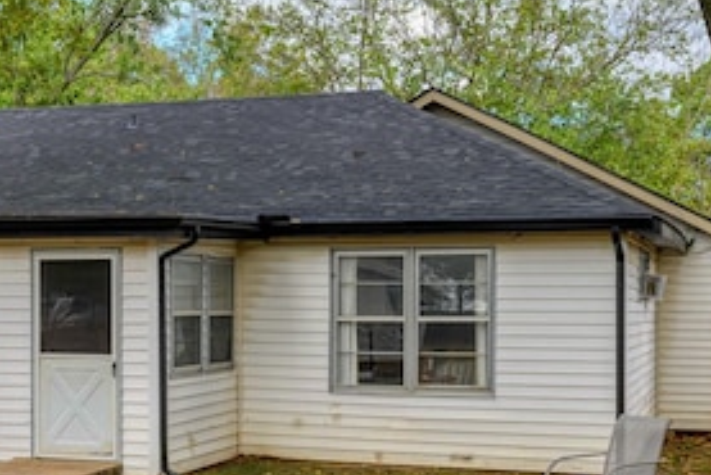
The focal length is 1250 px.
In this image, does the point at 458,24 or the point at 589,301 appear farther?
the point at 458,24

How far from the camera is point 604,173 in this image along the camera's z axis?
16.3m

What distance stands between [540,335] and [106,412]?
408cm

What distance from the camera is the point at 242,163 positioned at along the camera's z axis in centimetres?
1385

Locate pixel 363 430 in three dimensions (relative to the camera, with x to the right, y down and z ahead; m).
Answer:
(0.07, 1.87, 12.18)

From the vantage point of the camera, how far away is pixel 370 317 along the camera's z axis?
12.2m

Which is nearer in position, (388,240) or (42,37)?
(388,240)

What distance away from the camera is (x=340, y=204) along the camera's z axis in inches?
493

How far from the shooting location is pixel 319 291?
1227cm

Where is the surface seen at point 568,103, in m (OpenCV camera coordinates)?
(4.30, -2.71, 26.79)

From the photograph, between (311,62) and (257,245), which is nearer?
(257,245)

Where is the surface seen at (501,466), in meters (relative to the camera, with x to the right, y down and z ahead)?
(1.36, 2.15, 11.90)

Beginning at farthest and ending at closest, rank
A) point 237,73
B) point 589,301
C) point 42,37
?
point 237,73 > point 42,37 > point 589,301

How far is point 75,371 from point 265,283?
2241mm

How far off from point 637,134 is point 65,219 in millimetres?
18206

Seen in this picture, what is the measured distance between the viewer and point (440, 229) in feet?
38.5

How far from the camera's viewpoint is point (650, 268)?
1482 centimetres

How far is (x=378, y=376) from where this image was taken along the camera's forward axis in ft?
40.1

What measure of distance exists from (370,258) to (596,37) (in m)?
16.1

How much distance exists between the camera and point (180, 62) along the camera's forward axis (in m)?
34.8

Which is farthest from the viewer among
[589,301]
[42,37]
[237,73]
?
[237,73]

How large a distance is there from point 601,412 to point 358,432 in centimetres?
226

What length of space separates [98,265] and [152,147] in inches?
136
